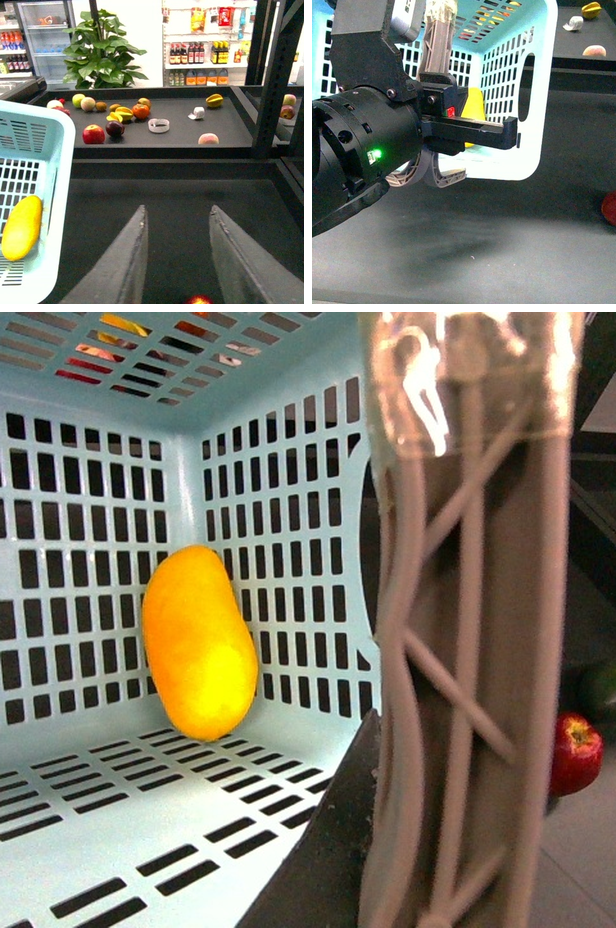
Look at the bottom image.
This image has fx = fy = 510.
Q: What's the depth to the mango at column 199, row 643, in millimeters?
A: 288 mm
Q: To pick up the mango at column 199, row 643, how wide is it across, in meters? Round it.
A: 0.06 m
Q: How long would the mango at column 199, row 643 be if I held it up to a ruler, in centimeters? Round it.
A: 11 cm
